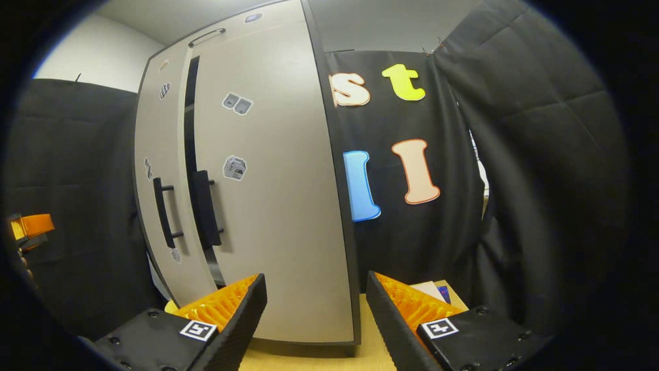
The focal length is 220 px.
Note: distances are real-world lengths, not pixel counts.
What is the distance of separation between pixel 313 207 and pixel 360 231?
0.540m

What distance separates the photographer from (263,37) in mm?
305

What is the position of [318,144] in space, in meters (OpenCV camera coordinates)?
(-0.016, -0.072, 0.314)

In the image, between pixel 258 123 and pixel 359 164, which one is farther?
pixel 359 164

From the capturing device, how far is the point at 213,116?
33.0 cm

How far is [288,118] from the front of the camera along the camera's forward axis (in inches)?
12.38

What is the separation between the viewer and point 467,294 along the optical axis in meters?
0.734

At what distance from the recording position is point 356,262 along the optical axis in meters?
0.330

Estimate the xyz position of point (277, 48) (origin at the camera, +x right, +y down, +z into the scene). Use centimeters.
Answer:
(-9.2, -29.4, 30.4)

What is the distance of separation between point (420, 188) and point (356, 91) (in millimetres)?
570

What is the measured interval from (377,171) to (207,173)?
2.178 ft

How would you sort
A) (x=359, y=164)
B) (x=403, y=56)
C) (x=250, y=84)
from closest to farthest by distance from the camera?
(x=250, y=84) < (x=359, y=164) < (x=403, y=56)

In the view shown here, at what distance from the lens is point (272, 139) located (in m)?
0.320

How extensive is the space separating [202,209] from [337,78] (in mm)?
866

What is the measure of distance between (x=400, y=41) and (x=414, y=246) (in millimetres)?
1362

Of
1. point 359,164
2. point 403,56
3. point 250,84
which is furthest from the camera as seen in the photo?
point 403,56

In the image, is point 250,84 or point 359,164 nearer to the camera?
point 250,84

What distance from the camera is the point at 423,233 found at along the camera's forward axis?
32.16 inches

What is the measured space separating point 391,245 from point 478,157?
60.9 centimetres

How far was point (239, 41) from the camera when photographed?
31.2 centimetres

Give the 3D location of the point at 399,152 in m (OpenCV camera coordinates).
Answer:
(0.303, -0.163, 0.856)

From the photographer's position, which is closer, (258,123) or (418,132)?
(258,123)

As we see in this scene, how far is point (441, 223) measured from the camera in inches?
32.08
